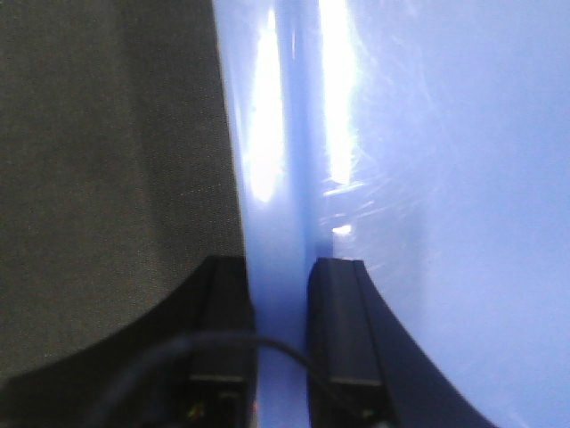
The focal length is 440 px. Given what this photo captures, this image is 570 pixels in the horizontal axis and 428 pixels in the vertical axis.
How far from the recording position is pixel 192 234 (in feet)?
0.837

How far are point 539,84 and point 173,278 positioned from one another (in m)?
0.208

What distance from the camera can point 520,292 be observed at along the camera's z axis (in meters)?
0.146

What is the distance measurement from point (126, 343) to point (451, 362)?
0.424 feet

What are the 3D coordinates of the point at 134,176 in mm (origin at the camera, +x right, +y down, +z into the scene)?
(-81, -10, 257)

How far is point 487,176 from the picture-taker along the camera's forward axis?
136 millimetres

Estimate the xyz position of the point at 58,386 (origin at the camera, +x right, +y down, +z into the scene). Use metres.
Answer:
(-0.030, 0.026, 0.061)

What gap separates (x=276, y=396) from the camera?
104mm

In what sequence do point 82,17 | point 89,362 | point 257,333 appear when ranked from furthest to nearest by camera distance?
1. point 82,17
2. point 257,333
3. point 89,362

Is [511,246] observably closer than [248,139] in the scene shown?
No

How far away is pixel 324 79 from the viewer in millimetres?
137

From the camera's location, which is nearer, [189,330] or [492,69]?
[189,330]

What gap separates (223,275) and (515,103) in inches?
3.93

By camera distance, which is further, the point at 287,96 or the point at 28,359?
the point at 28,359

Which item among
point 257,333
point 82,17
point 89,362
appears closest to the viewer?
point 89,362

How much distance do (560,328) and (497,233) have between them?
47mm

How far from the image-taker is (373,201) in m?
0.137

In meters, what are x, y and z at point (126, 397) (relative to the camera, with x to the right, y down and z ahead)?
(-0.021, 0.028, 0.062)

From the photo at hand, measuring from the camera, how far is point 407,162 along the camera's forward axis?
0.135m

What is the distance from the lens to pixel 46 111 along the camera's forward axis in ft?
0.831

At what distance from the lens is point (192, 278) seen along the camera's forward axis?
99 millimetres

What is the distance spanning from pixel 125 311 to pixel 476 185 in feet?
0.703

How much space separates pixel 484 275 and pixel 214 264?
9.2cm
